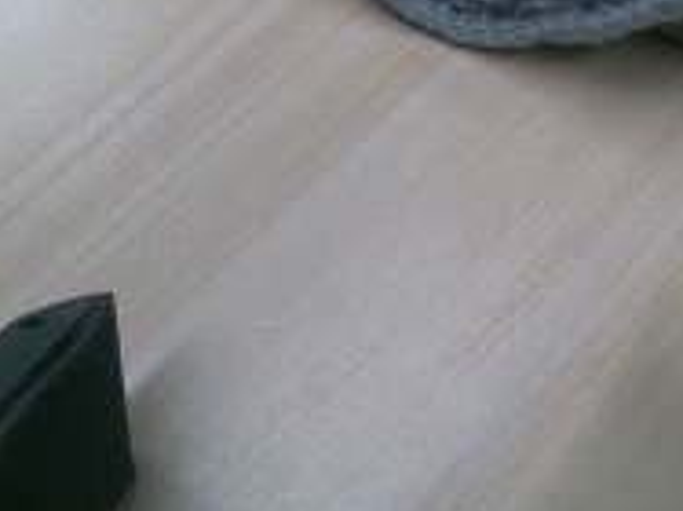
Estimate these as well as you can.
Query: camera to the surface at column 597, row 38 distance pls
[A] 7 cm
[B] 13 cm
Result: B
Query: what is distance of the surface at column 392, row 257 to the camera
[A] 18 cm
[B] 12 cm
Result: B
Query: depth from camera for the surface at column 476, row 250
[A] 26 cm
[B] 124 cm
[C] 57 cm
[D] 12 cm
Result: D
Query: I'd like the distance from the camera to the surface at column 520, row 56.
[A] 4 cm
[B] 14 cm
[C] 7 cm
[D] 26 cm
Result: B
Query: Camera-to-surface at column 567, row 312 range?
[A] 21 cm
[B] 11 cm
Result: B
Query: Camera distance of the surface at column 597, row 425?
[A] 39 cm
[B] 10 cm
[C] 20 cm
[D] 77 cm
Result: B
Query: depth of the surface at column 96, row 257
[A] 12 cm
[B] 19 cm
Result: A
